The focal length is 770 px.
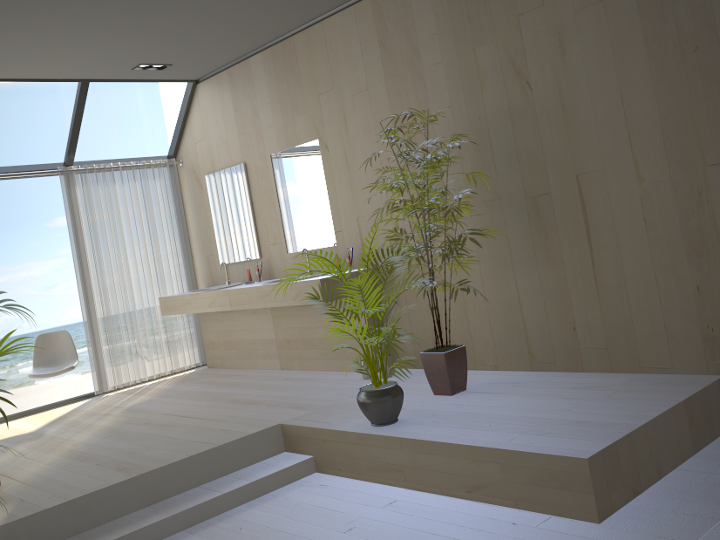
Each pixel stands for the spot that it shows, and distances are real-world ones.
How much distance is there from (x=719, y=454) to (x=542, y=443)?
927 millimetres

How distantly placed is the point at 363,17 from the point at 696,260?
2.87 meters

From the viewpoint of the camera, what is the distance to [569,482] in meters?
3.28

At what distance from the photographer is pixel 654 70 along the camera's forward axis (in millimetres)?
4090

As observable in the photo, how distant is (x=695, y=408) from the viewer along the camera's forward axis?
3.86 meters

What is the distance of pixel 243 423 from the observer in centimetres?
489

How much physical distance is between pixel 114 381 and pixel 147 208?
1660 mm

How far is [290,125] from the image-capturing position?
6322 millimetres

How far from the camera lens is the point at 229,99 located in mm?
6888

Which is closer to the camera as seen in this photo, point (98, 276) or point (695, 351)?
point (695, 351)

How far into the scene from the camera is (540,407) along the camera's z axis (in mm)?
4087

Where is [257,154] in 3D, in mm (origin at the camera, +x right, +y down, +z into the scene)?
(-902, -1013, 6712)

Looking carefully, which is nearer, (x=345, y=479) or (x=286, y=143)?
(x=345, y=479)

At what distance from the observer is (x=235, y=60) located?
671 cm

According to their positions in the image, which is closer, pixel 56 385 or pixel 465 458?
pixel 465 458

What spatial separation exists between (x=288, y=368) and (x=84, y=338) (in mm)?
11396

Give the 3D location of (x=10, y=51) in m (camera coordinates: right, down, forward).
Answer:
(-2.49, -1.55, 5.31)

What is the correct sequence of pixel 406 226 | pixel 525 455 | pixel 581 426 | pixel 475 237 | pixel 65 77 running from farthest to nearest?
pixel 65 77 → pixel 406 226 → pixel 475 237 → pixel 581 426 → pixel 525 455

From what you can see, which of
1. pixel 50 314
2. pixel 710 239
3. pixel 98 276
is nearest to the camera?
pixel 710 239

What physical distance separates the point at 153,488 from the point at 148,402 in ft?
7.18

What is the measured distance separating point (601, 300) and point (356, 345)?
2.04 metres

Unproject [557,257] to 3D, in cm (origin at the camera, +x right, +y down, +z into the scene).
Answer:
(119, -8, 471)

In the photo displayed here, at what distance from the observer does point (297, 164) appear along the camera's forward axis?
20.8ft
